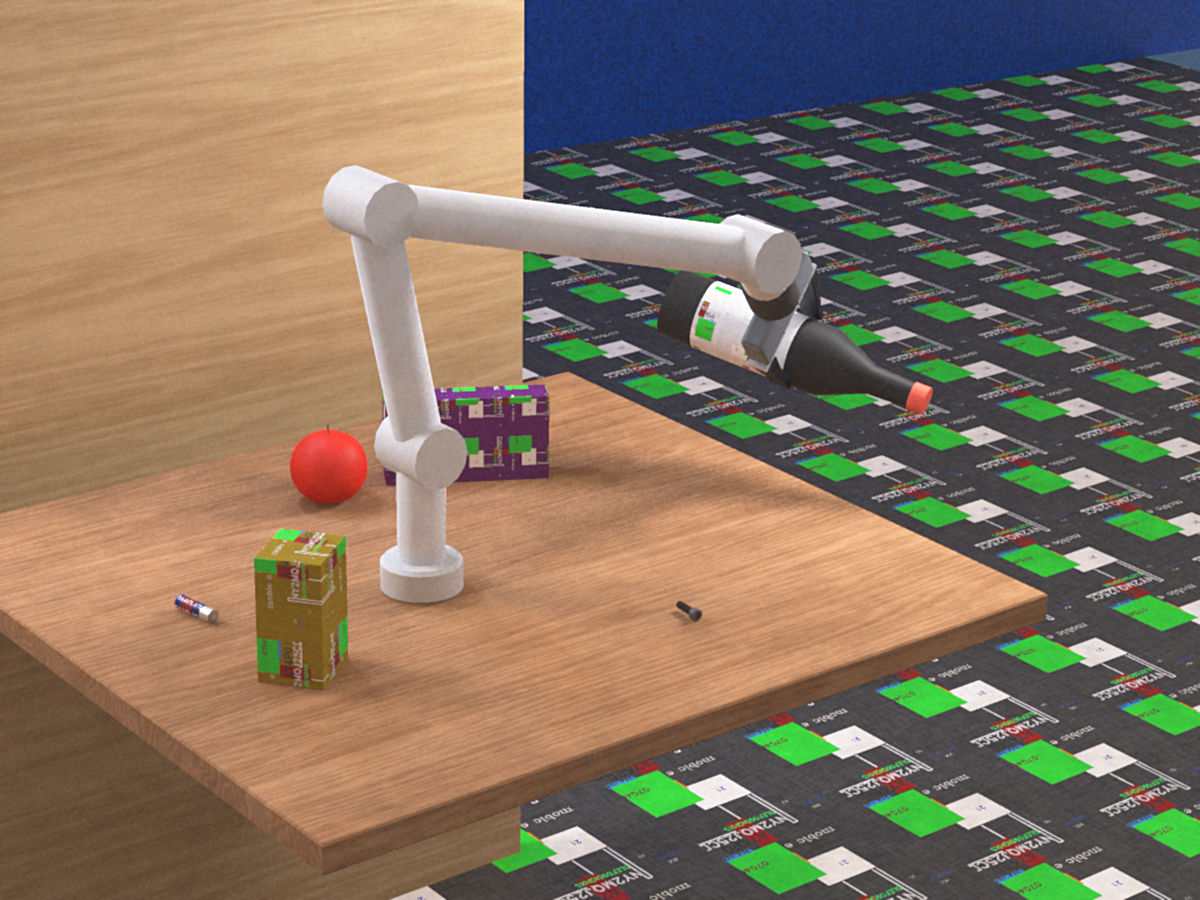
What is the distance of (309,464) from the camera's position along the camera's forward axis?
3000 mm

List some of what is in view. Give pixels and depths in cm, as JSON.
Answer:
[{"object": "battery", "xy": [196, 609], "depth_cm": 276.4}, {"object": "box", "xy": [301, 608], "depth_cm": 260.6}]

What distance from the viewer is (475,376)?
11.422 feet

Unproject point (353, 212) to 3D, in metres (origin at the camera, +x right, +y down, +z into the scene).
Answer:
(-0.225, -0.217, 2.631)

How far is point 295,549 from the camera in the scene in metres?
2.617

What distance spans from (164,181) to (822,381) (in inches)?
29.34

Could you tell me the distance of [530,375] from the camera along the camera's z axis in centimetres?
545.0

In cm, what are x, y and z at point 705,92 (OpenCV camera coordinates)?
(26.0, -88.0, 710.0)

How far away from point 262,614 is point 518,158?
3.171ft

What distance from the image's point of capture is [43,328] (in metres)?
3.092

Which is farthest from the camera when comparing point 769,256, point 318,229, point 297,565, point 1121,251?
point 1121,251

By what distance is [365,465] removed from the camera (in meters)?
3.026

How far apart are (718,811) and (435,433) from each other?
1.278m

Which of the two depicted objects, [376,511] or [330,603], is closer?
[330,603]

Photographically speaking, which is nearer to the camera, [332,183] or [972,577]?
[332,183]

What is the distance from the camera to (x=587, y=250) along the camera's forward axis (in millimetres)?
2725

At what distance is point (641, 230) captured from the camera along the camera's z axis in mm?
2738

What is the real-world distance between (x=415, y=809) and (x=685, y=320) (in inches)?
32.92
